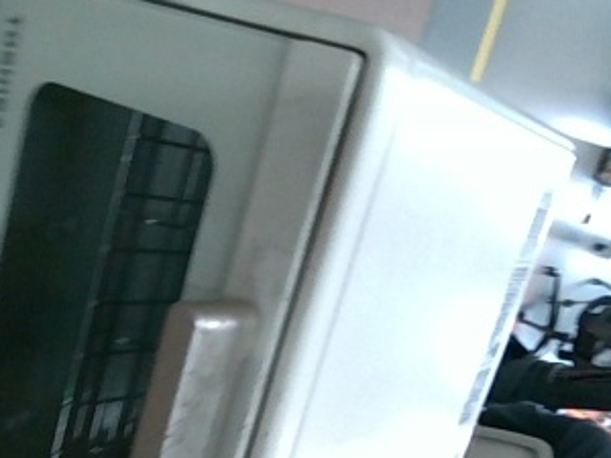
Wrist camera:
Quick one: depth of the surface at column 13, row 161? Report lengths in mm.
From where the picture was taken, the surface at column 13, row 161 is about 295 mm away.
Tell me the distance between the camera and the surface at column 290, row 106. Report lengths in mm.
The range from the camera to the surface at column 290, row 106 is 224 mm.
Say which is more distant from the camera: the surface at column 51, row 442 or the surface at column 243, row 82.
Measured from the camera, the farther of the surface at column 51, row 442 and the surface at column 243, row 82 is the surface at column 51, row 442.
